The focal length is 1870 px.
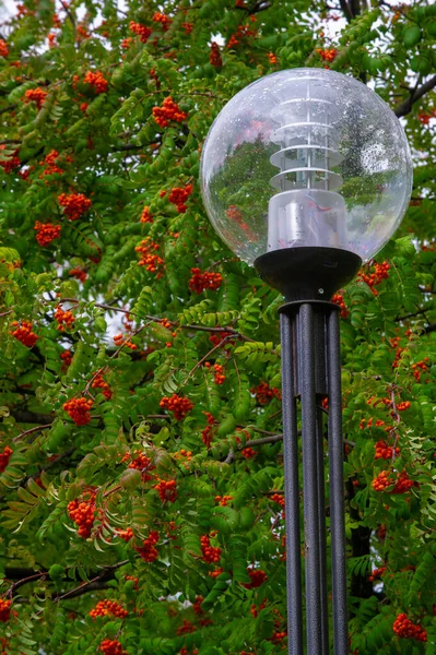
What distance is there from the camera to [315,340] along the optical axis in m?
4.23

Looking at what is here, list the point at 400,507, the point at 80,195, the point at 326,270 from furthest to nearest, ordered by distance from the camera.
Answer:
the point at 80,195, the point at 400,507, the point at 326,270

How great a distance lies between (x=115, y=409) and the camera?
7924 mm

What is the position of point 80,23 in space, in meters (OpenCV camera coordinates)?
(-0.95, -2.11, 12.95)

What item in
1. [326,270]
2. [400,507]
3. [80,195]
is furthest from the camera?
[80,195]

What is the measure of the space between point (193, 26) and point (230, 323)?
8.77 feet

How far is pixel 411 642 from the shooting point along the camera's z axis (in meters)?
8.04

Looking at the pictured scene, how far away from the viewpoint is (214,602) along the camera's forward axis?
26.5 feet

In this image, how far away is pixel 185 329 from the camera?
27.9 ft

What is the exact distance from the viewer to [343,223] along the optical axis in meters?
4.42

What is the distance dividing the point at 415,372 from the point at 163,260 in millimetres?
1640

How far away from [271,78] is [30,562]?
461 cm

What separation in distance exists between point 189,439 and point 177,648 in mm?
1173

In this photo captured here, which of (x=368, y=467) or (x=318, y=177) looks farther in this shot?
(x=368, y=467)

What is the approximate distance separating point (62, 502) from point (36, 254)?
370 centimetres

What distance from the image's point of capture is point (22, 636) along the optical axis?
764 centimetres

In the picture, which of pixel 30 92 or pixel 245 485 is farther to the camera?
pixel 30 92

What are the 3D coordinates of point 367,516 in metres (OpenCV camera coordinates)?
(0.61, 0.78, 7.65)

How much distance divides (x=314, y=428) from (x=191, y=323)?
4.69 meters

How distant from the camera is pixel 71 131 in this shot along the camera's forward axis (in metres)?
10.4

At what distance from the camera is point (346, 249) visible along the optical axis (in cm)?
441

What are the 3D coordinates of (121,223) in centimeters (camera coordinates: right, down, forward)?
(-54, -58, 1046)

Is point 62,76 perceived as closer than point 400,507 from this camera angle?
No
